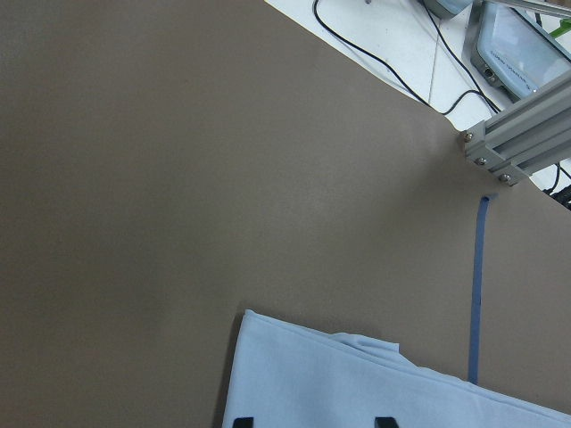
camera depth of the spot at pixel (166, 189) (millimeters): 250
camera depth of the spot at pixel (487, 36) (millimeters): 672
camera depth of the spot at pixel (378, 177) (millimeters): 337
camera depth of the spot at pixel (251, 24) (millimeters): 330
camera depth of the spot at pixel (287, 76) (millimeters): 329
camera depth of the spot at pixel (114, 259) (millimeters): 223
